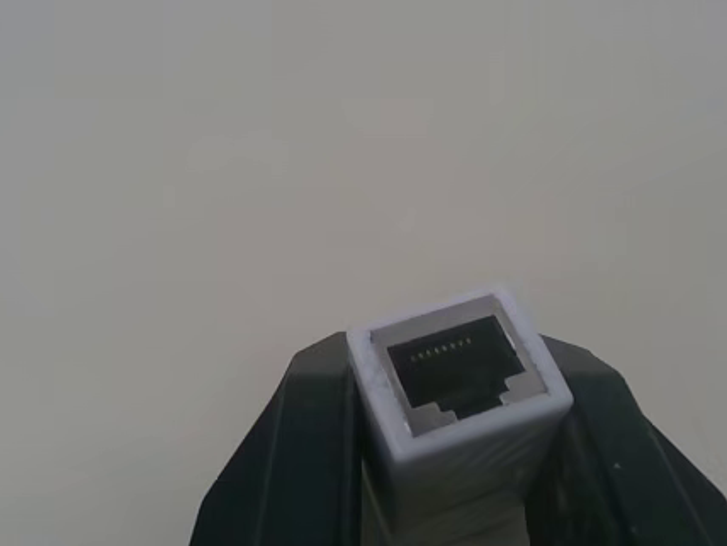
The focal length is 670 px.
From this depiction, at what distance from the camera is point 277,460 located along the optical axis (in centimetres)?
6.4

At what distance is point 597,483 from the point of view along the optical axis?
0.062 metres

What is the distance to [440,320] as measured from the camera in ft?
0.260

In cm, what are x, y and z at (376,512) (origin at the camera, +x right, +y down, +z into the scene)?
(0.2, 3.1, 8.6)

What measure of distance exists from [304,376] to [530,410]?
0.025m

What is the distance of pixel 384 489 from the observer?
7.7 cm

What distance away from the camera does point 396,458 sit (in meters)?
0.068

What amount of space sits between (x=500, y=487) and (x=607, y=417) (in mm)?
19

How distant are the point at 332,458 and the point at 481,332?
0.95 inches

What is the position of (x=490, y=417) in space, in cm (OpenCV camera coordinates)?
(1.3, 1.5, 7.0)

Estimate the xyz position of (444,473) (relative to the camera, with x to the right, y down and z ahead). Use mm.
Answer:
(9, 22, 73)

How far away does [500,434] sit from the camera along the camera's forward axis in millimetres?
70

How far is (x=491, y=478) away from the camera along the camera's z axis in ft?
0.256

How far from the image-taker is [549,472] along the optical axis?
76mm

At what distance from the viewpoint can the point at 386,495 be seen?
78 millimetres
